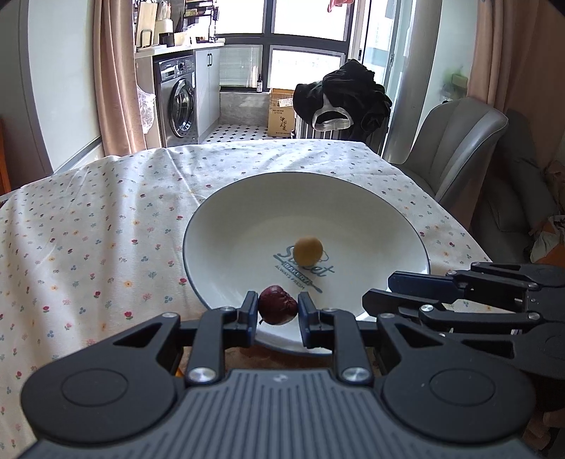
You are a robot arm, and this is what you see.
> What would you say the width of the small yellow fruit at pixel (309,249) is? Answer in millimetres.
25
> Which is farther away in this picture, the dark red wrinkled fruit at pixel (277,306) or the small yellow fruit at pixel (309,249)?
small yellow fruit
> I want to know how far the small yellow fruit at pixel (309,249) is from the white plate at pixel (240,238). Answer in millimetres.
68
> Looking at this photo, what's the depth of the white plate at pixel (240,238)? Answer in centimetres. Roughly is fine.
25
